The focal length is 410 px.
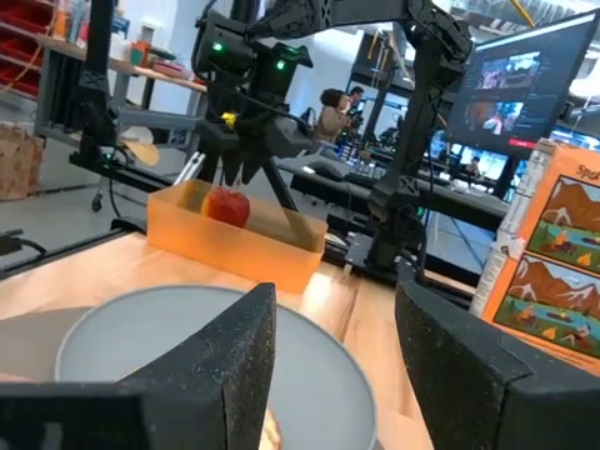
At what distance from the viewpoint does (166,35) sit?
3562 mm

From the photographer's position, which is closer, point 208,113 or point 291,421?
point 291,421

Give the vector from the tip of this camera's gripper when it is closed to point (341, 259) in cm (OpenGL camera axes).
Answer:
(6.3, -4.1, -60.8)

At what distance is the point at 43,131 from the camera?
283.0 cm

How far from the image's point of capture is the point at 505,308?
58.5 cm

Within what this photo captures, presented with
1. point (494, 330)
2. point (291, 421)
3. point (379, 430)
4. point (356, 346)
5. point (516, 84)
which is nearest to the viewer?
point (494, 330)

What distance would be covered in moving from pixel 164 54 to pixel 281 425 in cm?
318.7

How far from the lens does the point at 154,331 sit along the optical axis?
0.37 meters

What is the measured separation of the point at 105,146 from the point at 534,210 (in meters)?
0.76

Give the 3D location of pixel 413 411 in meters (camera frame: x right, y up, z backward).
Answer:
(0.111, -0.183, -0.395)

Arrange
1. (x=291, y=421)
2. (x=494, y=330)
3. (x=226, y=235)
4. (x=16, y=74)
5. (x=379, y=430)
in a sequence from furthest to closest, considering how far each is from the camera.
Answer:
(x=16, y=74)
(x=226, y=235)
(x=379, y=430)
(x=291, y=421)
(x=494, y=330)

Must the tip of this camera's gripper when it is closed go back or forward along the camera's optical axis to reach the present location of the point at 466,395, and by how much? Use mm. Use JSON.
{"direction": "back", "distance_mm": 39}

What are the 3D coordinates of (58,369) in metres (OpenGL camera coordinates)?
(-0.170, -0.101, -0.284)

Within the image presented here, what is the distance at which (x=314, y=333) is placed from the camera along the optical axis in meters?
0.45

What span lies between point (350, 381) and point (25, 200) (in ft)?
9.24

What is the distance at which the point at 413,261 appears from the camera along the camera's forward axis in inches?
29.27

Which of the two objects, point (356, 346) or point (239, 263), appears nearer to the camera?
point (356, 346)

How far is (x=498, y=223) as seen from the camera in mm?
1095

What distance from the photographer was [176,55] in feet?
10.04

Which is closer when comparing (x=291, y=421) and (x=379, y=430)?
(x=291, y=421)

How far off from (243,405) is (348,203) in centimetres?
111.8

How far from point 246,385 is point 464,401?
0.04 metres

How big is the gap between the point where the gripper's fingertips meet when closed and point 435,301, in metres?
0.03

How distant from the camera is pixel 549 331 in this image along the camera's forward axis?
58.1cm

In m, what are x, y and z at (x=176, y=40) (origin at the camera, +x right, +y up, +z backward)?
(-1.095, 1.642, -3.628)

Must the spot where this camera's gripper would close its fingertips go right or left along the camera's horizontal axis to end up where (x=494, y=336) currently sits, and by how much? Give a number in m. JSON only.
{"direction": "right", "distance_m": 0.024}

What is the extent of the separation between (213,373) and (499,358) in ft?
0.15
